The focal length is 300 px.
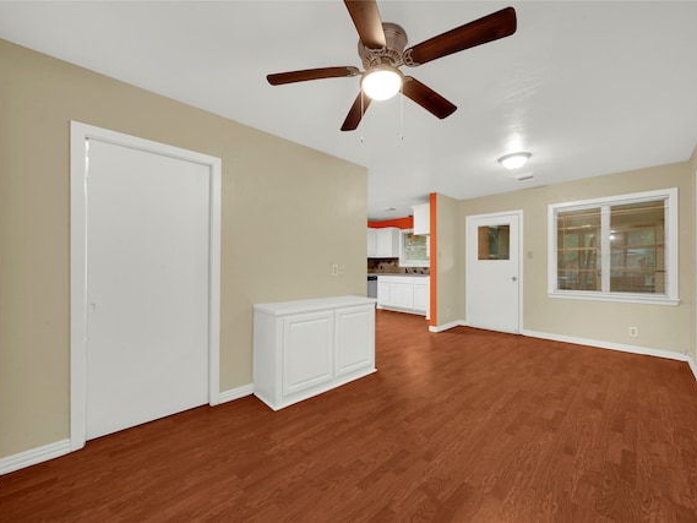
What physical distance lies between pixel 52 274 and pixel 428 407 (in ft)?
9.10

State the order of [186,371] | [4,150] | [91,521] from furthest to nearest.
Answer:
[186,371] → [4,150] → [91,521]

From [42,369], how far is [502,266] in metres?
5.55

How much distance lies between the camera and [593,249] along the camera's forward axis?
4.31 m

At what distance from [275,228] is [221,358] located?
4.05 feet

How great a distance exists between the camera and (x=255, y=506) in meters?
1.45

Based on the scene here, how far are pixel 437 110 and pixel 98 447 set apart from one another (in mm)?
3002

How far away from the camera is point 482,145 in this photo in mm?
3065

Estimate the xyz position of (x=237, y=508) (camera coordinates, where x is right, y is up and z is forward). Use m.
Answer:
(-0.54, -1.19, 1.43)

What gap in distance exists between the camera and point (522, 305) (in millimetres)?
4822

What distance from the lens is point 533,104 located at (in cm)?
229

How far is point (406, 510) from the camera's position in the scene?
1.43m

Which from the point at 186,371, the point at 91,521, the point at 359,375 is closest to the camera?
the point at 91,521

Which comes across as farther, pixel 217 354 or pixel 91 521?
pixel 217 354

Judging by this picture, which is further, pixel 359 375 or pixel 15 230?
pixel 359 375

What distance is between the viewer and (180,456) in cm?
181

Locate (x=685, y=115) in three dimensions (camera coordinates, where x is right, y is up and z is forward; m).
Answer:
(2.77, 1.20, 2.46)

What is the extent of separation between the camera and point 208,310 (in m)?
2.45

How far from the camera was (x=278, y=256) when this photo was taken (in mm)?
2865

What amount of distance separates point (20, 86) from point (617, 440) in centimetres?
432

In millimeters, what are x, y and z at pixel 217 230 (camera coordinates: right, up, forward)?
(-1078, 252, 2439)

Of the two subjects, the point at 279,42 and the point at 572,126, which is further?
the point at 572,126

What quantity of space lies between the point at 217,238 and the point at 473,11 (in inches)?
86.9
